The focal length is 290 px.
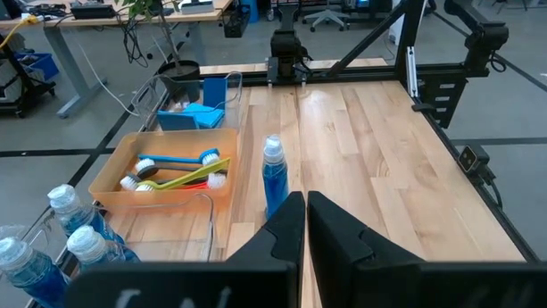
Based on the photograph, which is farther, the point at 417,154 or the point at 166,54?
the point at 166,54

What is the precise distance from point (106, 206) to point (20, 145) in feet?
7.792

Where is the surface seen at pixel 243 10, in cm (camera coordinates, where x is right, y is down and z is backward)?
(-27.8, -132.6, -267.4)

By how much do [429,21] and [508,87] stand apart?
6.438ft

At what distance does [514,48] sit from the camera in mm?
3223

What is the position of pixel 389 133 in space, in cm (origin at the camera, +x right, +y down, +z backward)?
(28.7, -5.1, -70.6)

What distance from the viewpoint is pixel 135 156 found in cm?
65.9

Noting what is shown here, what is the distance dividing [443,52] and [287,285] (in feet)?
12.713

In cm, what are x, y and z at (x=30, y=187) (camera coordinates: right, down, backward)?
(-157.7, 22.1, -189.7)

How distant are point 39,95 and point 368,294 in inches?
137.99

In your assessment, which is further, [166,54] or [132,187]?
[166,54]

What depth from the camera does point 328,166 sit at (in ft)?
2.066

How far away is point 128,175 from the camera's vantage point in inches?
23.23

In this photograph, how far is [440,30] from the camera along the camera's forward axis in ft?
12.204

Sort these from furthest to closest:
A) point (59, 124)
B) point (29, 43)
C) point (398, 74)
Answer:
point (29, 43)
point (59, 124)
point (398, 74)

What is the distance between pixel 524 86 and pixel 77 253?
11.330 ft

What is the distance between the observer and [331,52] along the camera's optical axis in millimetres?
3460

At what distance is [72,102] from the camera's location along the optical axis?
8.665ft

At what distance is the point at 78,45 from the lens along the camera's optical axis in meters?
3.757

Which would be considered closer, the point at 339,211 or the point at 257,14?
the point at 339,211

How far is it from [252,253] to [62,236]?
0.528 metres

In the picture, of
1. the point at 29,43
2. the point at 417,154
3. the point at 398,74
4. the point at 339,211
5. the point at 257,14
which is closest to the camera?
the point at 339,211

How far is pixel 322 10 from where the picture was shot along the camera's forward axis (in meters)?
4.567
